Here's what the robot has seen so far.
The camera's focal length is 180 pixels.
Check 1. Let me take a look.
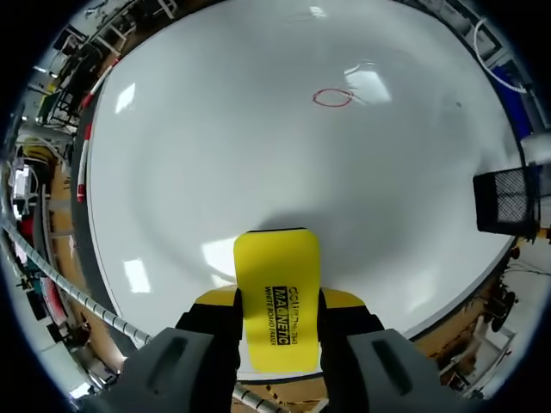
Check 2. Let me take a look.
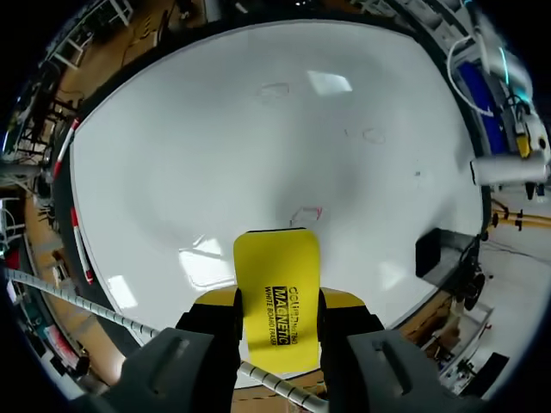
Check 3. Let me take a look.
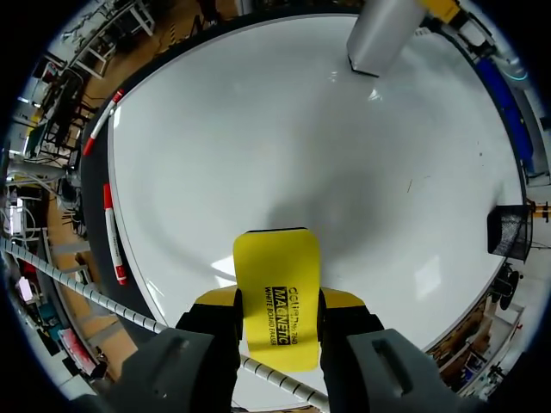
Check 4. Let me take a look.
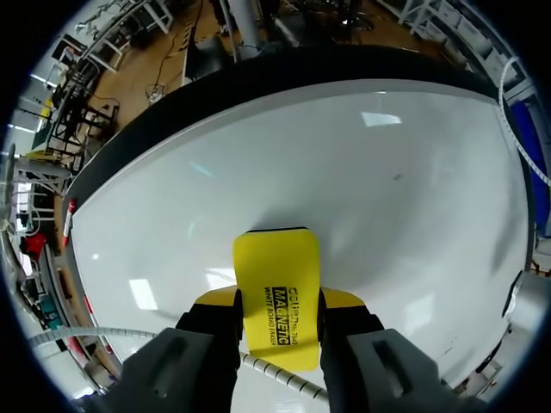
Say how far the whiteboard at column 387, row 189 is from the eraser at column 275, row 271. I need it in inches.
3.9
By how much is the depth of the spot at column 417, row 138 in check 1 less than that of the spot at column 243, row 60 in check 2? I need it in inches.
2.2
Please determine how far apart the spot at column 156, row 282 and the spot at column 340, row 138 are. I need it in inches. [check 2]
12.2
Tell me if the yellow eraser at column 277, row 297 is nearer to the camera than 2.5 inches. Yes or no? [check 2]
No.
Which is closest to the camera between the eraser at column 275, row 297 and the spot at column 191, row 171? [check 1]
eraser at column 275, row 297
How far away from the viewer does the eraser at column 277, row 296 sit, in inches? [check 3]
3.6
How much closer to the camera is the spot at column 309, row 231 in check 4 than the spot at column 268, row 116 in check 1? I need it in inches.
1.8
